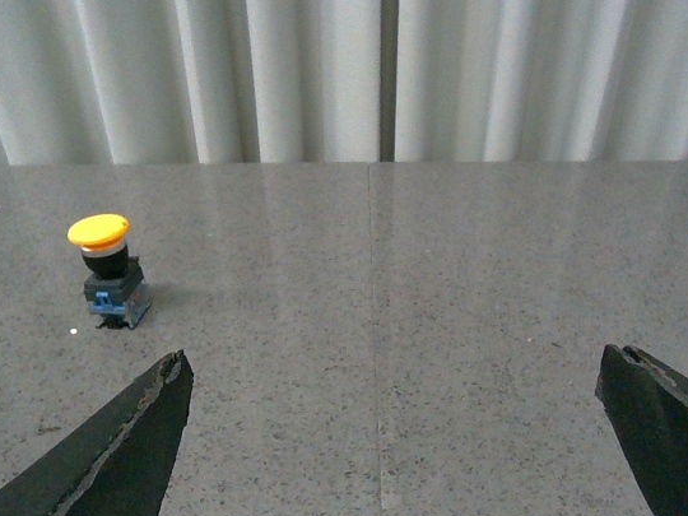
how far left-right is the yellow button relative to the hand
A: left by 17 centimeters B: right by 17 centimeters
A
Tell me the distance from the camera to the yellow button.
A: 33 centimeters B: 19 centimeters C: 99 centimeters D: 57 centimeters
A
